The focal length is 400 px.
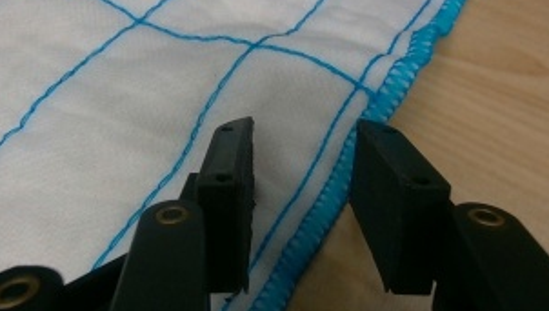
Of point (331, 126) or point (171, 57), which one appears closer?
point (331, 126)

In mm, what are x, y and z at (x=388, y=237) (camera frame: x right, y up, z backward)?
(22, -16, -77)

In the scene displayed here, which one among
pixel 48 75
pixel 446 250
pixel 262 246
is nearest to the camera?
pixel 446 250

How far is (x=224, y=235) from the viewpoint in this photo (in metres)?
0.073

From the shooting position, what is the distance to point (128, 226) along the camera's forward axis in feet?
0.355

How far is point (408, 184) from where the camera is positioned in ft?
0.230

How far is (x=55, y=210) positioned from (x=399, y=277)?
91 millimetres

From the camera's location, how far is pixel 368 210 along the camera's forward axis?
87mm

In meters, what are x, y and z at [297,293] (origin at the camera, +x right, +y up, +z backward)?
(0.006, -0.035, -0.103)

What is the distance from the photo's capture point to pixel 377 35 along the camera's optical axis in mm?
139

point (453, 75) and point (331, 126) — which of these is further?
point (453, 75)

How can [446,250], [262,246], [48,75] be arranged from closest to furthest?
[446,250]
[262,246]
[48,75]

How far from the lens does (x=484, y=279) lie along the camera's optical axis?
5.7 cm

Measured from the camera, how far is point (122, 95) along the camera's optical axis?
12.5 centimetres

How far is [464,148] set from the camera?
0.402ft

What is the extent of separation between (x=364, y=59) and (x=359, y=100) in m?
0.027

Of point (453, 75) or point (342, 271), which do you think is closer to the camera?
point (342, 271)

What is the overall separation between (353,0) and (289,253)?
0.316 feet

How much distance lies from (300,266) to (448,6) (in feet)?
0.361

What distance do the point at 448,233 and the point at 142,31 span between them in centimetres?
11.6

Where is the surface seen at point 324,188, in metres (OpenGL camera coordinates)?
(0.014, -0.009, -0.110)

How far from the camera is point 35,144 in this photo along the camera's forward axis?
0.117m
